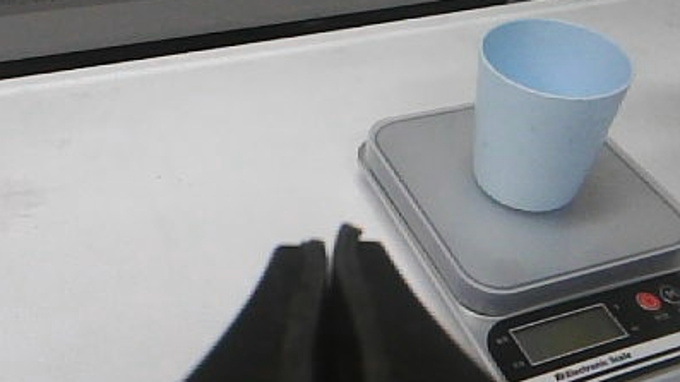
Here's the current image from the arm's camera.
[request] Assess: is the cup too wide for a finger spread of 15 centimeters?
A: Yes B: No
[reply] B: No
[request] relative to the cup, is the scale @ (x=429, y=170) left or right in the picture?
A: right B: left
[reply] B: left
